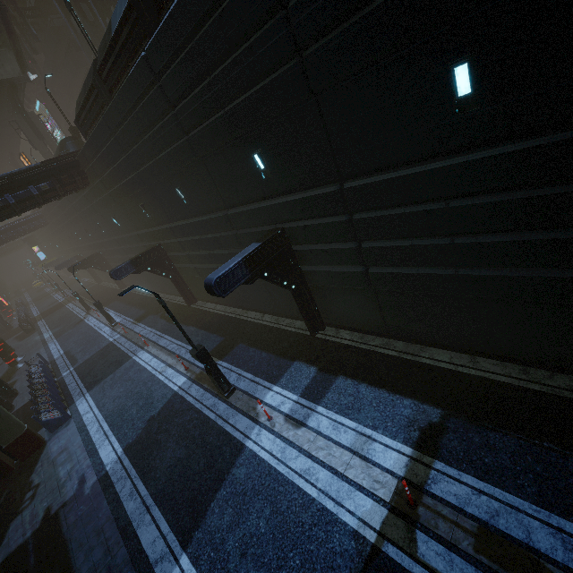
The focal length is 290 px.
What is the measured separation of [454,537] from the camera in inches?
221

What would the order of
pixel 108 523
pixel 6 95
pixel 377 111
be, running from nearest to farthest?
1. pixel 377 111
2. pixel 108 523
3. pixel 6 95

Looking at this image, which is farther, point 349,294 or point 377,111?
point 349,294

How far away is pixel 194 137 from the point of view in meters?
10.8

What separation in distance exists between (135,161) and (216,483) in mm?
14928

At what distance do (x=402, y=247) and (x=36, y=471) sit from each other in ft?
56.3

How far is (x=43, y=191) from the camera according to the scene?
1909cm

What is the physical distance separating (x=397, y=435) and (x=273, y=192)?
849cm

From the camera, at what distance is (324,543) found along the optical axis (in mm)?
6340

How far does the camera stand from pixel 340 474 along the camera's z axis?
7438 millimetres

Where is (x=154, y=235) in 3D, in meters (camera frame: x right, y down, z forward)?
(-8.85, -3.39, 19.20)

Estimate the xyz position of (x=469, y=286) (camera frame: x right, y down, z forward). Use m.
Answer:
(4.78, 0.01, 7.48)

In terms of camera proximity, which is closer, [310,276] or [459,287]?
[459,287]

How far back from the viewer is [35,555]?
351 inches

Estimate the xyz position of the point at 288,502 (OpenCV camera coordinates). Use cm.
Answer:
(6, 553, 733)

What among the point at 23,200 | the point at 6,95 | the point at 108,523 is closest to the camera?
the point at 108,523

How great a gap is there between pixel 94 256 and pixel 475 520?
37.1 m

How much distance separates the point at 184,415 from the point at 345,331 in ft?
24.2

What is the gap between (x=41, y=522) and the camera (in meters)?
9.88

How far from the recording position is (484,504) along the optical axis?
19.2 feet

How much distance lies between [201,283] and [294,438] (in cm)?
1318

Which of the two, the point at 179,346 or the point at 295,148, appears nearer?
the point at 295,148

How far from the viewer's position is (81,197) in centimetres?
2439
